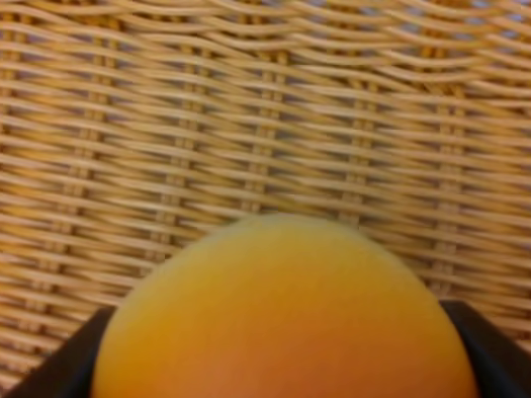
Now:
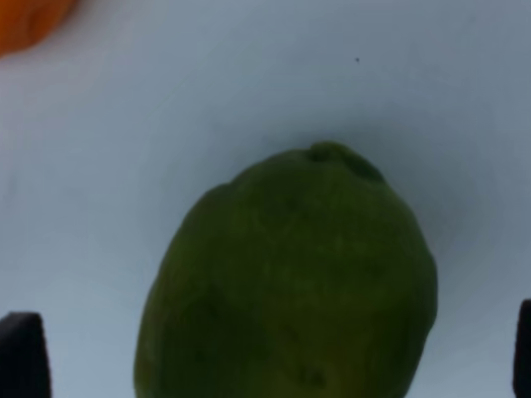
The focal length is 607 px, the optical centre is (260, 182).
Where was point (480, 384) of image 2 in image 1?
out of view
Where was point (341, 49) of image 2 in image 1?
out of view
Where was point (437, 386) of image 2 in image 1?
out of view
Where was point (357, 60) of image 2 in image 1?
out of view
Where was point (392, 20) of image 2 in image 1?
out of view
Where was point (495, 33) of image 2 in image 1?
out of view
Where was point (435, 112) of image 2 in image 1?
out of view
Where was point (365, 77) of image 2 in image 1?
out of view
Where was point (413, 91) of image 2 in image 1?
out of view
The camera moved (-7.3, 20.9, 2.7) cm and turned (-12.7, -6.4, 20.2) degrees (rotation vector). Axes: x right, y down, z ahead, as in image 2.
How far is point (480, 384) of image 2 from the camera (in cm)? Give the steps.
Match in image 1: out of view, so can't triangulate
Estimated depth ≈ 17.0 cm
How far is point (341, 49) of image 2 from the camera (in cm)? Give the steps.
Match in image 1: out of view, so can't triangulate
Estimated depth ≈ 17.1 cm
